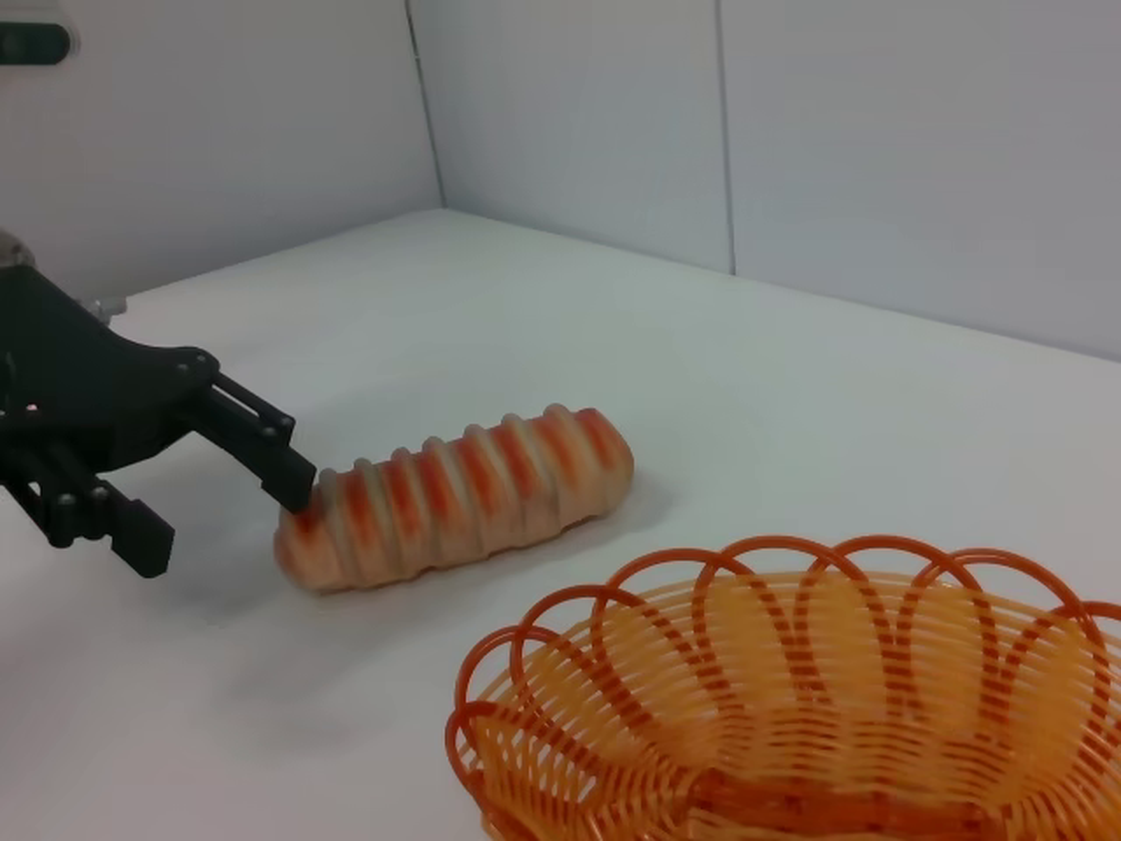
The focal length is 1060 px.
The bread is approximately 5 cm in width.
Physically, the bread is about 15 cm in length.
